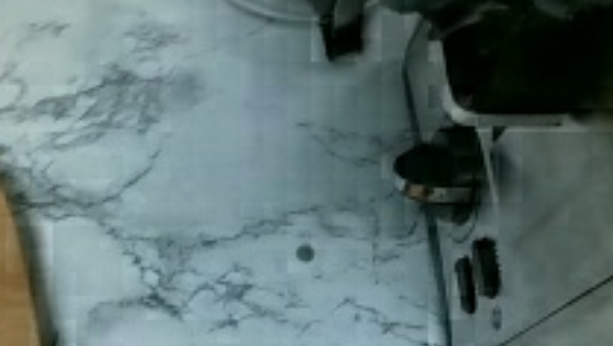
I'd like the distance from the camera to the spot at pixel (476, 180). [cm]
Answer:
The spot at pixel (476, 180) appears at a camera distance of 25 cm.
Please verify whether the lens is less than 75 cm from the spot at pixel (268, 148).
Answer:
Yes.
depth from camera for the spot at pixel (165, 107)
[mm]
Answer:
The estimated depth of the spot at pixel (165, 107) from the camera is 314 mm.
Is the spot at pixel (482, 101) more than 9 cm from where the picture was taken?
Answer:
Yes.
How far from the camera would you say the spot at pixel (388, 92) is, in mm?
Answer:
The distance from the camera to the spot at pixel (388, 92) is 332 mm.
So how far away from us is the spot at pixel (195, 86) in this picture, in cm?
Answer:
Seen from the camera, the spot at pixel (195, 86) lies at a depth of 32 cm.
